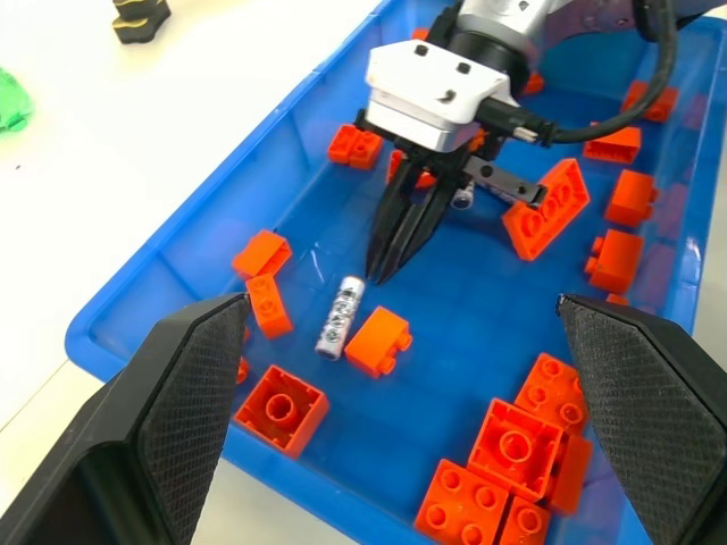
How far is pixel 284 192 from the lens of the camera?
0.934ft

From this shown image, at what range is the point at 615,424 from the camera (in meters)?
0.080

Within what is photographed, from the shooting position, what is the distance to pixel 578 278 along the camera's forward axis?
242mm

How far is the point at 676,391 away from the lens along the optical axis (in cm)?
6.4

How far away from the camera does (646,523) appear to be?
0.070m

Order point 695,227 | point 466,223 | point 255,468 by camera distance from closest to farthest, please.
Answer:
point 255,468 < point 695,227 < point 466,223

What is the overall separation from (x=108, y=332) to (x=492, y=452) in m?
0.177

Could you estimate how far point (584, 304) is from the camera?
9.3 centimetres

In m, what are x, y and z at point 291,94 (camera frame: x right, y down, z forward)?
(-0.042, -0.110, 0.269)

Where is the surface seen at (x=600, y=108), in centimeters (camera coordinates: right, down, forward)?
(17.1, -12.1, 31.4)

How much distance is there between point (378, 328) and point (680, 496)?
165 mm

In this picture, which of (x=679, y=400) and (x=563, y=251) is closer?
(x=679, y=400)

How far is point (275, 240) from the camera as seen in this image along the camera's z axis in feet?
0.863

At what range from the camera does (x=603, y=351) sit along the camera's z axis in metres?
0.084

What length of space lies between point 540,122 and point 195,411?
16.1 cm

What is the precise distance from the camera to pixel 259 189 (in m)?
0.263

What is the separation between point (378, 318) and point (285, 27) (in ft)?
1.192

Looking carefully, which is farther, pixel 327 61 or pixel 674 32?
pixel 327 61

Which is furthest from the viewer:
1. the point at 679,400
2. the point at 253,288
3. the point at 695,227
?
the point at 253,288

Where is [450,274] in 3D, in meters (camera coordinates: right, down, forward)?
(0.051, -0.001, 0.254)

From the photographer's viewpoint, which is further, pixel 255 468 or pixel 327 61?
pixel 327 61

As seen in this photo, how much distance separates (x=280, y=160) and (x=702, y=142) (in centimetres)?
22.6

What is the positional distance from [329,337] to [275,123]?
0.128m
